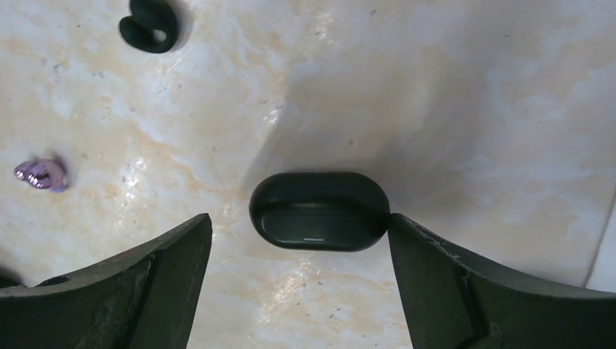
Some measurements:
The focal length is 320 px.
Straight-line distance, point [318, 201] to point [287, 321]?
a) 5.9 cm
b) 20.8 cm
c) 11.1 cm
c) 11.1 cm
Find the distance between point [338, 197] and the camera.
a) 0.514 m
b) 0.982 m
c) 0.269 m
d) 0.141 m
d) 0.141 m
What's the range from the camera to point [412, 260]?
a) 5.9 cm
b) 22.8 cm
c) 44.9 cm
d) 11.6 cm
d) 11.6 cm
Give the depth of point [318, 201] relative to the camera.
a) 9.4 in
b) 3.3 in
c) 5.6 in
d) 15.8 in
c) 5.6 in
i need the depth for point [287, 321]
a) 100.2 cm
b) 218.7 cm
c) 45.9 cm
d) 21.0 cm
d) 21.0 cm
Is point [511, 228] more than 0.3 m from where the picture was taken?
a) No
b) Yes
a) No
